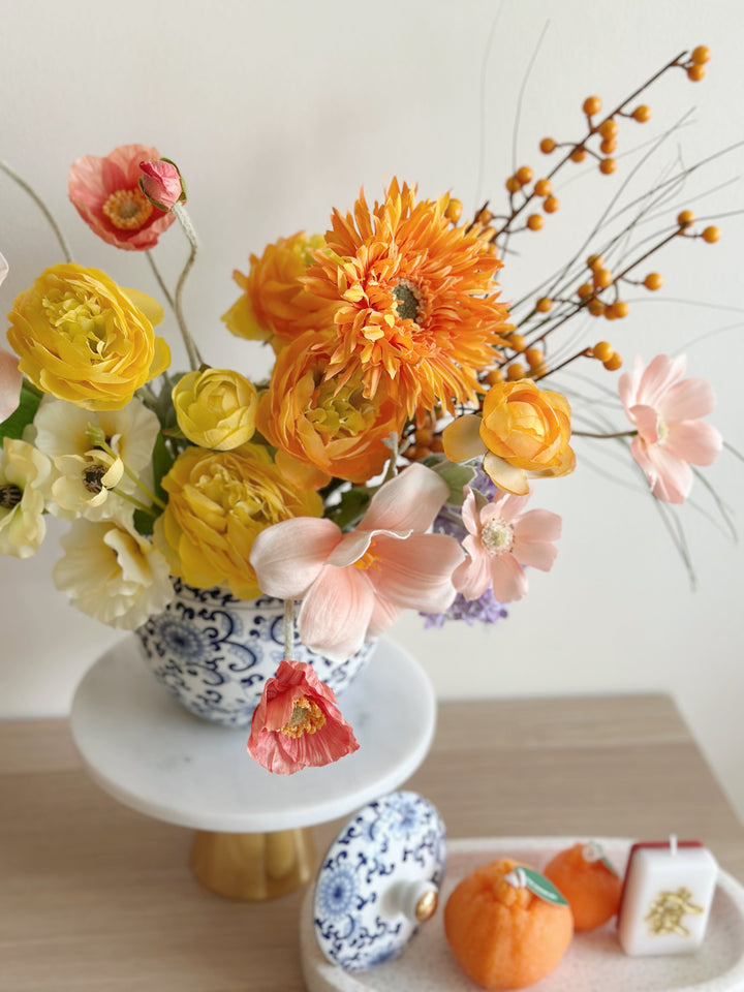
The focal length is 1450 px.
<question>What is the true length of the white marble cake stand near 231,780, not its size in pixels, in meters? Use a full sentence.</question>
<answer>Based on the photo, the length of the white marble cake stand near 231,780 is estimated at 0.223 meters.</answer>
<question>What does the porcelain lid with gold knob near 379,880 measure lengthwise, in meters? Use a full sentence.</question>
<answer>Judging from the image, the porcelain lid with gold knob near 379,880 is about 0.121 meters long.</answer>
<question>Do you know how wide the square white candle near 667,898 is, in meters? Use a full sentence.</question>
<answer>Measured across, the square white candle near 667,898 comes to 0.060 meters.</answer>
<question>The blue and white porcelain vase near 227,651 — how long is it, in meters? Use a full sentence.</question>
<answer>The length of the blue and white porcelain vase near 227,651 is about 0.142 meters.</answer>
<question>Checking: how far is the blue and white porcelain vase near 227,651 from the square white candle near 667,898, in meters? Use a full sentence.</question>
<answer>The estimated distance from the square white candle near 667,898 to the blue and white porcelain vase near 227,651 is 0.343 meters.</answer>
